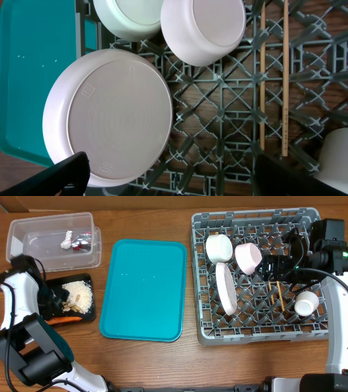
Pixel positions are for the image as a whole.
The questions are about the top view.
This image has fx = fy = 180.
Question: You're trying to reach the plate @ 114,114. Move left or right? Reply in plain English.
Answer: From what I can see, left.

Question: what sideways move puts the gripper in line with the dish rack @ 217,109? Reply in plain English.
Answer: From here, 7.7 centimeters right.

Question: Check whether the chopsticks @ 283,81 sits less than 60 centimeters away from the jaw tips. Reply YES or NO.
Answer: YES

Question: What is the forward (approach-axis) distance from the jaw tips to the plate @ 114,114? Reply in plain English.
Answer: Approximately 11.5 centimeters.

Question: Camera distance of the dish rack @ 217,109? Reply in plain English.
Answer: Roughly 30.4 centimeters from the viewpoint.

